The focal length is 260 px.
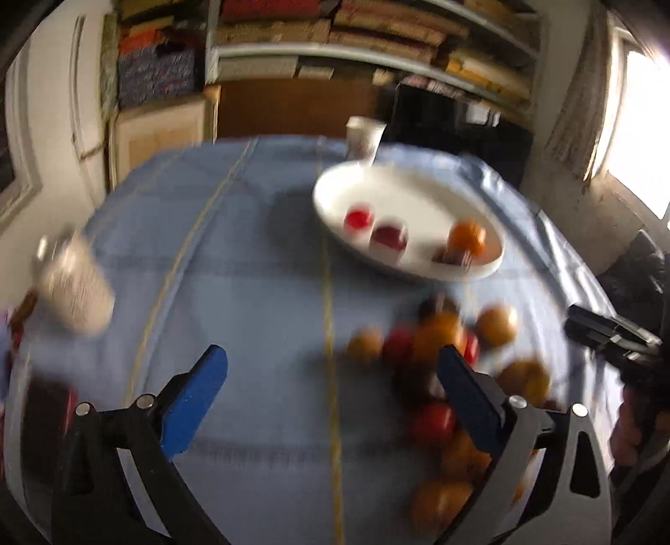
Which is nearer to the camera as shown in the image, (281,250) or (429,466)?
(429,466)

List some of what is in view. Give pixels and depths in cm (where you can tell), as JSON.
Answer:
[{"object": "white oval plate", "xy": [377, 185], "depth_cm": 38.6}, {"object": "paper cup", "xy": [364, 136], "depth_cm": 42.8}, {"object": "metal can", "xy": [73, 285]}]

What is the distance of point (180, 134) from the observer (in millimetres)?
962

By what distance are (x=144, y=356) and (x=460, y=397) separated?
221 mm

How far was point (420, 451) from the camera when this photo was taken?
0.466 ft

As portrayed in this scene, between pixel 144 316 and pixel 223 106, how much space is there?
122.9 centimetres

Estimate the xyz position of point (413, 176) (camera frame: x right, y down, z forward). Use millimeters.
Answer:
(139, -168, 396)

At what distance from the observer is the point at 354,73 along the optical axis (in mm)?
1036

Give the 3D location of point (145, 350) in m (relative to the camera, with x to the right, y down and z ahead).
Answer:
(-0.155, 0.062, 0.168)

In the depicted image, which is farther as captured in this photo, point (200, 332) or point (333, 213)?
point (333, 213)

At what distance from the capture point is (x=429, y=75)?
3.247 ft

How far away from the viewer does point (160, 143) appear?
3.122 ft

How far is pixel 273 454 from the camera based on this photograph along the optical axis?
134mm

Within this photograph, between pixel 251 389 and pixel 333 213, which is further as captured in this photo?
pixel 333 213

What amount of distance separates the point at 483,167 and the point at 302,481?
2.481ft

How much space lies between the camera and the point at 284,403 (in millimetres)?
162

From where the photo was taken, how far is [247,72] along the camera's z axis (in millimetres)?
924

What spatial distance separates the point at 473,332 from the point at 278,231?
23.9 centimetres
